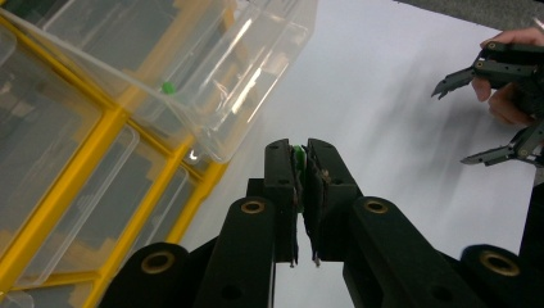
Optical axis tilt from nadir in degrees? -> 19
